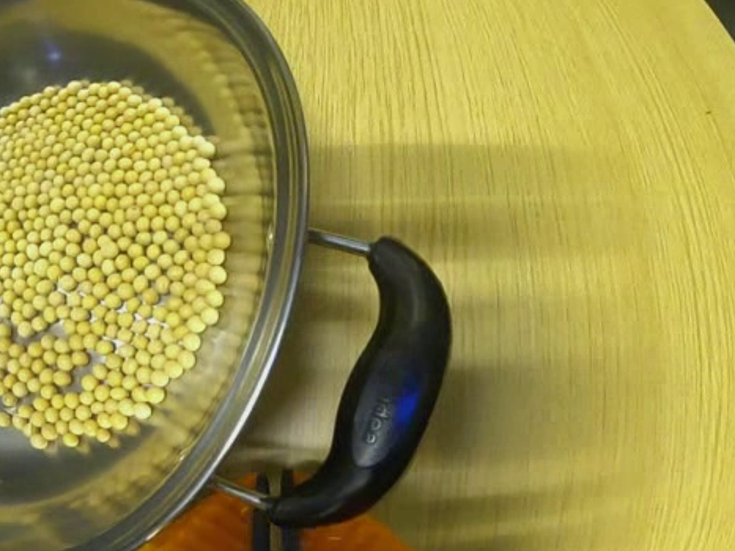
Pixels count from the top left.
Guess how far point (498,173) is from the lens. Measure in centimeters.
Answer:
about 20.8 centimeters
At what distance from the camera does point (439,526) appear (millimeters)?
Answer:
about 163 millimeters
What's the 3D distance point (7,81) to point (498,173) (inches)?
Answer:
about 9.4 inches
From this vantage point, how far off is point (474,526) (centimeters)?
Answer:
about 16.3 centimeters
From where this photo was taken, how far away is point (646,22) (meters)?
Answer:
about 0.248 meters
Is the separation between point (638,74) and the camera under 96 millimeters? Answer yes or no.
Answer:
no
